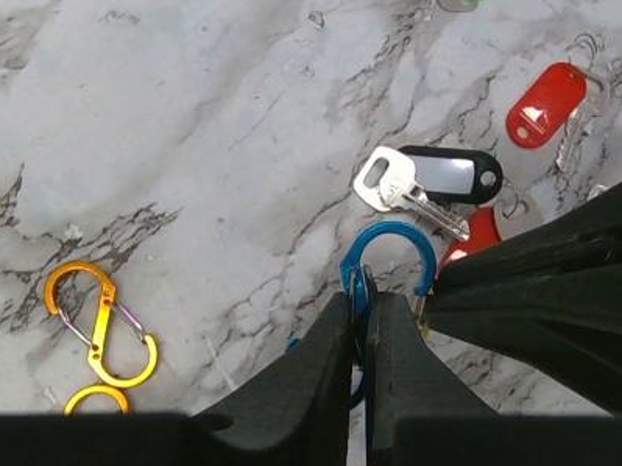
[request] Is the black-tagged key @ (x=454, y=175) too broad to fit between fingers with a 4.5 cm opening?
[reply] nope
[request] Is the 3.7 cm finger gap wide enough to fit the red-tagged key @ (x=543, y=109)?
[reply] yep
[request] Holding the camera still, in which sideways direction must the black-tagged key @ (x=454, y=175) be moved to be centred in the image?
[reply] left
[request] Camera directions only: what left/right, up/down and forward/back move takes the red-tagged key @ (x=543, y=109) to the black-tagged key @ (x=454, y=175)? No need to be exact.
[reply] 4 cm left, 3 cm down, 3 cm back
